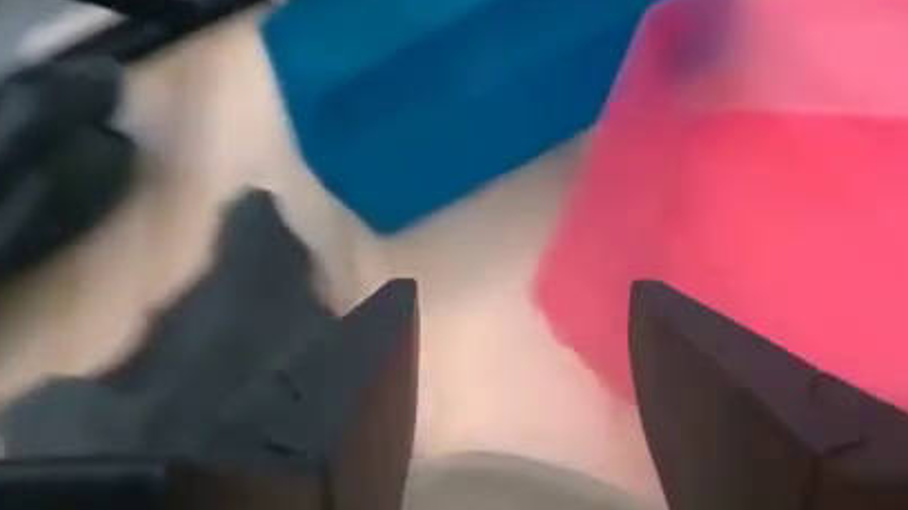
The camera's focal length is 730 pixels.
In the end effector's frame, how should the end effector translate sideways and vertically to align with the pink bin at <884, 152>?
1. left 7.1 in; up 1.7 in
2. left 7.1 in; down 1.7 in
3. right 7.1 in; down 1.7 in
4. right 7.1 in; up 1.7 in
3. right 7.1 in; down 1.7 in

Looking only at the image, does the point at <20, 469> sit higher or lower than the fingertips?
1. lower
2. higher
1. lower

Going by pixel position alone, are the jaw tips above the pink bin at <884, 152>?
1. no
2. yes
1. no

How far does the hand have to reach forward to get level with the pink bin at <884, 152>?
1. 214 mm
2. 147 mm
1. 214 mm

